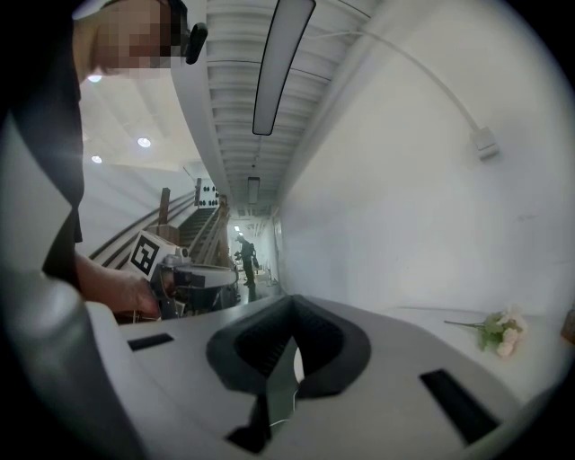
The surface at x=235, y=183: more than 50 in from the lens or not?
yes
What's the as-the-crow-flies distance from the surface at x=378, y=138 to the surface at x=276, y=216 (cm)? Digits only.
321.3
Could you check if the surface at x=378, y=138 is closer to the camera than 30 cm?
no
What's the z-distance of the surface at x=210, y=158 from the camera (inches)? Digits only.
64.0
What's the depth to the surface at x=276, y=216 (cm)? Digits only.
369.1
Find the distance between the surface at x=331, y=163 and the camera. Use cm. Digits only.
111.6
